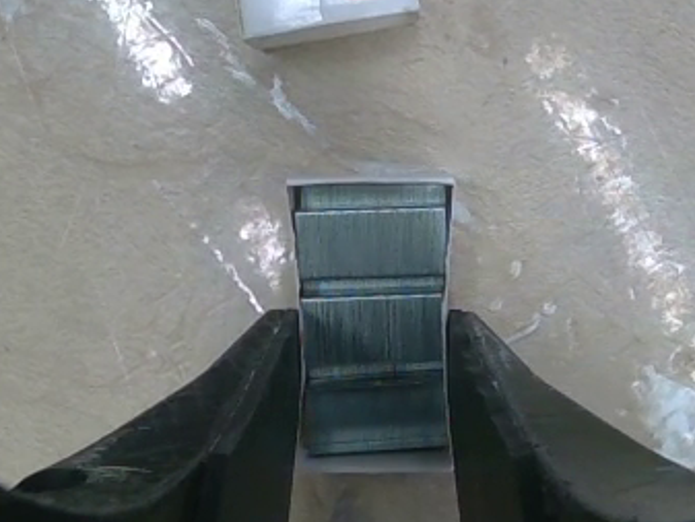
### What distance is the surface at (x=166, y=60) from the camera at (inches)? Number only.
6.1

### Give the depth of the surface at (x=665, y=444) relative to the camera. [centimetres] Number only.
15.8

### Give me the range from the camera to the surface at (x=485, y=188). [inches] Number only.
6.0

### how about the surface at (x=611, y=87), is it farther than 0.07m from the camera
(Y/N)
Y

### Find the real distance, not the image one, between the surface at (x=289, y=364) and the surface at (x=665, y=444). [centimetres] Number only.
8.1

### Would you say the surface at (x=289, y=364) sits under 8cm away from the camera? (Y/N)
N

